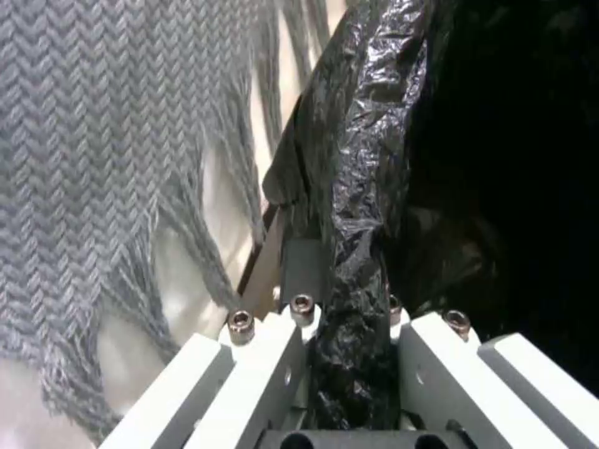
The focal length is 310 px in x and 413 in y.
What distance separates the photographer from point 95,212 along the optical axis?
0.16 metres

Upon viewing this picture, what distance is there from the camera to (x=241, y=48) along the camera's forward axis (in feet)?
0.78

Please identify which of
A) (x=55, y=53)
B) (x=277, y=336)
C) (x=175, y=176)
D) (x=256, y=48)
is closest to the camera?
(x=277, y=336)

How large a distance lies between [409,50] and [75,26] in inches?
6.12

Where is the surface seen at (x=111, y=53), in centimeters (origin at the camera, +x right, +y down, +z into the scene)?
(-10.1, -6.9, 16.1)

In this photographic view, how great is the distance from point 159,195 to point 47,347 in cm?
8.2

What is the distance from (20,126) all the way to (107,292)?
72 millimetres

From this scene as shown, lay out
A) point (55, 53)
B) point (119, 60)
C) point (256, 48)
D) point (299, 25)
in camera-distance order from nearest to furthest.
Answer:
point (55, 53)
point (119, 60)
point (256, 48)
point (299, 25)

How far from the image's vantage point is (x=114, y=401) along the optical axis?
0.19 metres

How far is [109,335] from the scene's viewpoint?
0.577ft

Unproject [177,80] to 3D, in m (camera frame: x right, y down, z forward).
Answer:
(-0.080, -0.071, 0.195)

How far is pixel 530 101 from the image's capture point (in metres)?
0.18

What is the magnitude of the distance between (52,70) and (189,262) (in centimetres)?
11.8

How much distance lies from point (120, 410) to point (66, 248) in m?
0.09

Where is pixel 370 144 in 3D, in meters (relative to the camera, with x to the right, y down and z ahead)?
(0.023, -0.021, 0.102)

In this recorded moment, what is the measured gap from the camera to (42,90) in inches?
5.51

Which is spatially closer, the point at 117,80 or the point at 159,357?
the point at 117,80

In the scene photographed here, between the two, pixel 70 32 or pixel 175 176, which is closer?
pixel 70 32

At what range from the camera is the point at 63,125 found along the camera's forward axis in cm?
14.8

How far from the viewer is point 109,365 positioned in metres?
0.18

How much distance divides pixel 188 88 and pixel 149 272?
0.09 metres

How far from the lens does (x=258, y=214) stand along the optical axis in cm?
27.3

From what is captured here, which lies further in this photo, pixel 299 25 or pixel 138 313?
pixel 299 25
